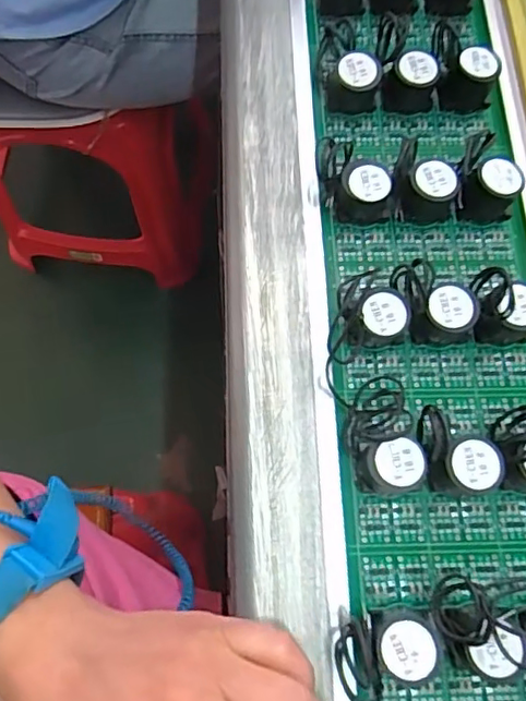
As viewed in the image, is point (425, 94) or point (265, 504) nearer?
point (265, 504)

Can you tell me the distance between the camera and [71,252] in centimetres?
97.9

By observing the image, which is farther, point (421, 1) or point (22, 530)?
point (421, 1)

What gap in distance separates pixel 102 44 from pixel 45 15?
56 mm

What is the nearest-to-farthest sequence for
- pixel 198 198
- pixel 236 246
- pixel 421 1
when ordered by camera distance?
pixel 236 246 → pixel 421 1 → pixel 198 198

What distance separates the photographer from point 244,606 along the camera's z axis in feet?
0.856

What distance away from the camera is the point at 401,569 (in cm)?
27.8

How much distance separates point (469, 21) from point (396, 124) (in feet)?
0.278

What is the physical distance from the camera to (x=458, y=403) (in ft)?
0.978

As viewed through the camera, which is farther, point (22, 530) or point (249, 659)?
point (22, 530)

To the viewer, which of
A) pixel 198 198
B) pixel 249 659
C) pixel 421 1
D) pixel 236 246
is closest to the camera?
pixel 249 659

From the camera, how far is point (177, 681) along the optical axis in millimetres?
224

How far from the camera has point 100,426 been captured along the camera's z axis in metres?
1.129

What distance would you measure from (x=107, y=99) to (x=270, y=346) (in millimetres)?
478

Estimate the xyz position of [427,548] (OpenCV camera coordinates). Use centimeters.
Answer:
(7.2, 8.7, 28.1)

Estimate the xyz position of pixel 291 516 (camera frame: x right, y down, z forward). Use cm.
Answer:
(1.2, 7.1, 27.0)

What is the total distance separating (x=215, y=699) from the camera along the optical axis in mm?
220

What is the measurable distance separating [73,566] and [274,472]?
101 millimetres

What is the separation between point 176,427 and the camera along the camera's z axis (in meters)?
1.036

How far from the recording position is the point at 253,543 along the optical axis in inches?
10.48

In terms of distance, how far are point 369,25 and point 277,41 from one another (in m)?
0.063

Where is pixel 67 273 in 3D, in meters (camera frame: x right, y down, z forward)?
(-0.375, -0.149, 1.140)

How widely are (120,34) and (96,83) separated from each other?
0.062 m
